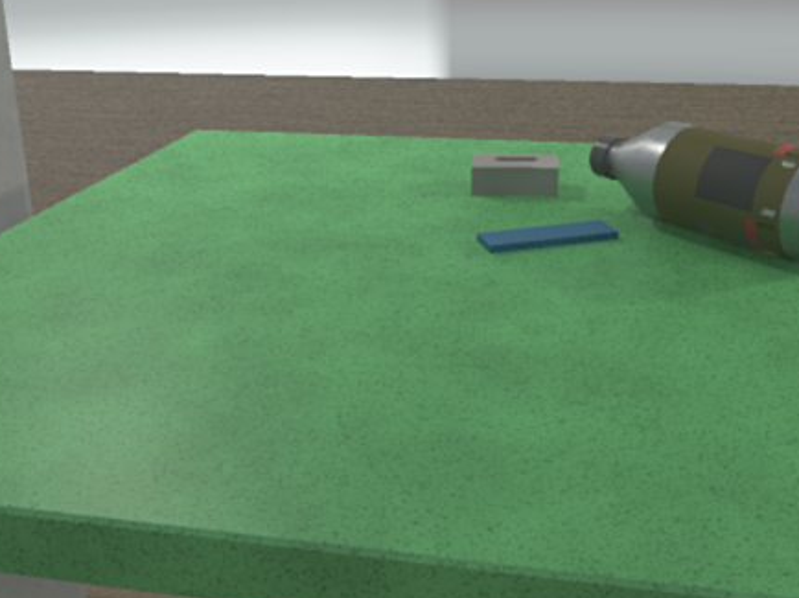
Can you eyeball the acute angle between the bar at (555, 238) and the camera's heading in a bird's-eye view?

76 deg

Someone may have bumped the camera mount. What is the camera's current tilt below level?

22 deg

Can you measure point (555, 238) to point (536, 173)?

11.2 cm

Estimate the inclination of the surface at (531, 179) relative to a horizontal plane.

90 deg

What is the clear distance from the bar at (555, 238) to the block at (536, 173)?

7.5 cm

